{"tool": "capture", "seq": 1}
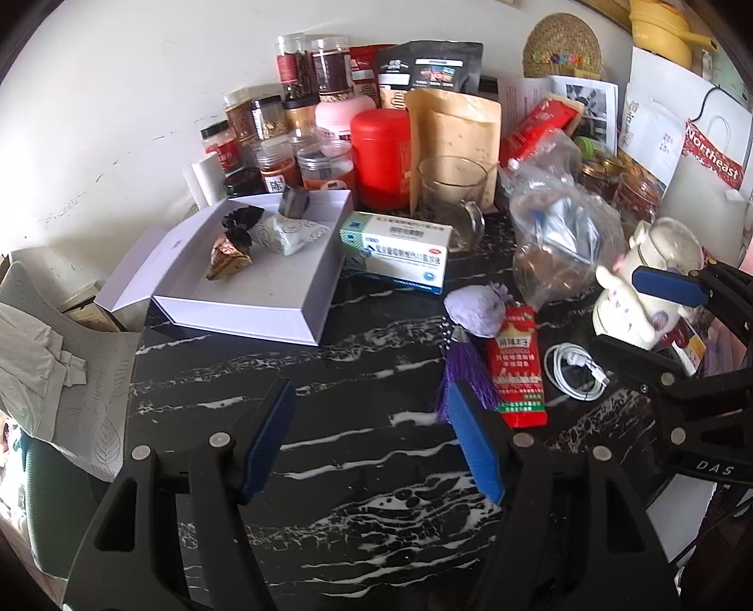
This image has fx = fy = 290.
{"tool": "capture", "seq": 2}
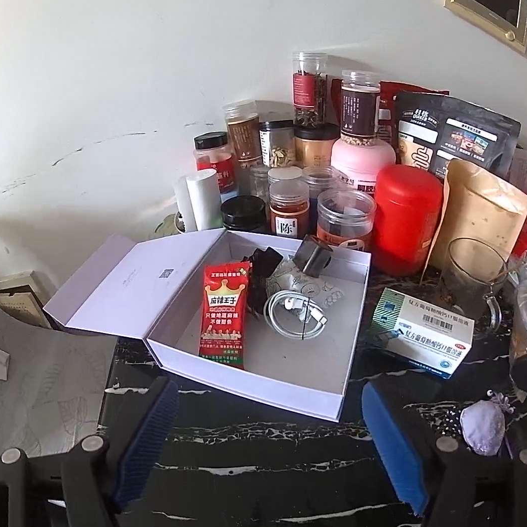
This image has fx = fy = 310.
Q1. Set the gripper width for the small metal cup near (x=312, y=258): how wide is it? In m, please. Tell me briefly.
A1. Roughly 0.051 m.

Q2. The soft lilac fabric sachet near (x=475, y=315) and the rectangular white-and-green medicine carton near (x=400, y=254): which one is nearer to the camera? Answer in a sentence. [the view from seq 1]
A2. The soft lilac fabric sachet sits closer.

